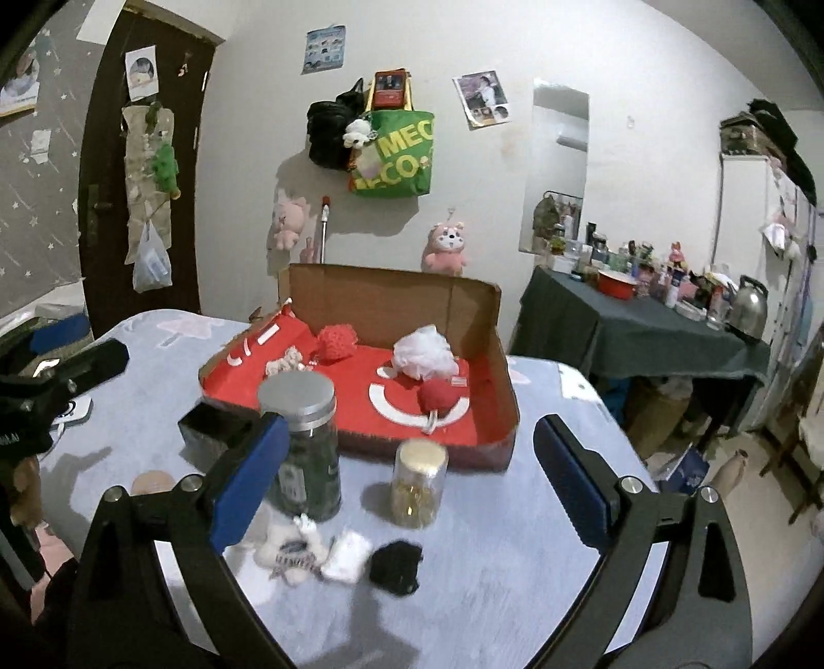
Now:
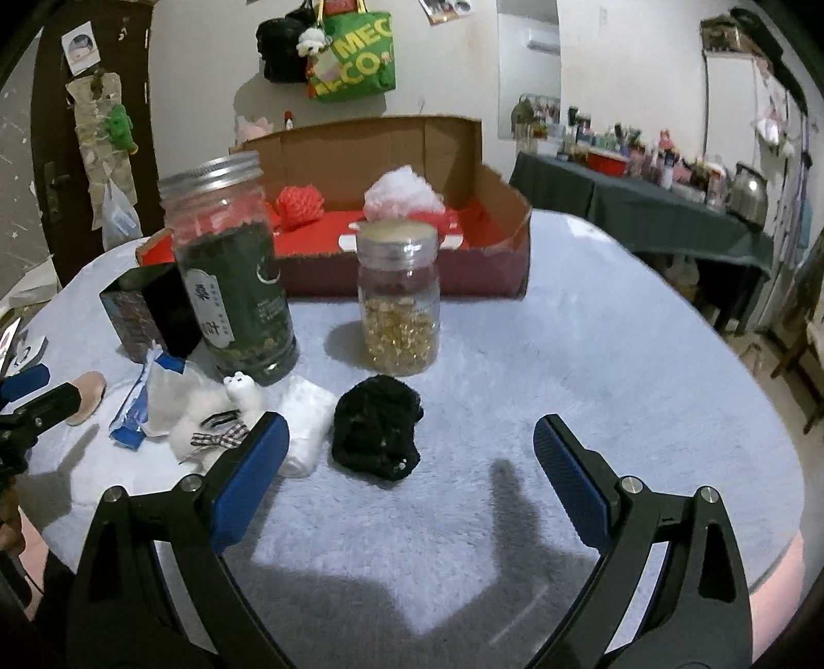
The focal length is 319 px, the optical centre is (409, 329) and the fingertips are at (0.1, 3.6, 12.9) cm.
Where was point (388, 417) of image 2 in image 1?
[404, 567]
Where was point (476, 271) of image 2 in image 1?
[473, 458]
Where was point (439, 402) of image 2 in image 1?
[433, 549]
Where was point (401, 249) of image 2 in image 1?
[426, 472]
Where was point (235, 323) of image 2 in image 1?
[309, 492]
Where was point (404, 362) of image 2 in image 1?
[414, 521]
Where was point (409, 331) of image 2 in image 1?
[421, 508]
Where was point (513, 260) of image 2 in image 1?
[500, 452]
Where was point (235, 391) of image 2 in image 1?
[304, 532]
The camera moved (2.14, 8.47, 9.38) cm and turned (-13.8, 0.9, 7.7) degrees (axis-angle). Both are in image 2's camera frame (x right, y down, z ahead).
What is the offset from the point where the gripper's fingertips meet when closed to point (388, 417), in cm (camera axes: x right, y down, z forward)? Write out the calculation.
In image 1: (404, 567)
Lens distortion: too large to triangulate
Estimated depth ≈ 12.2 cm
Right of the camera = (x - centre x) · depth / focal length = (388 - 409) · 12.2 / 319 = -0.8 cm
Down from the camera = (y - centre y) · depth / focal length = (417 - 329) · 12.2 / 319 = 3.4 cm
Offset = (right, down, depth) - fingertips = (-0.8, 3.4, 12.2) - (0.1, 3.6, 12.9) = (-0.9, -0.2, -0.7) cm
Between the fingers? yes
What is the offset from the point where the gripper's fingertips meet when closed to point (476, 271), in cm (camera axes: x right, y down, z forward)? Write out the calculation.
In image 1: (473, 458)
Lens distortion: too large to triangulate
Estimated depth ≈ 21.8 cm
Right of the camera = (x - centre x) · depth / focal length = (476 - 409) · 21.8 / 319 = 4.6 cm
Down from the camera = (y - centre y) · depth / focal length = (271 - 329) · 21.8 / 319 = -4.0 cm
Offset = (right, down, depth) - fingertips = (4.6, -4.0, 21.8) - (0.1, 3.6, 12.9) = (4.5, -7.6, 8.9) cm
Between the fingers? no
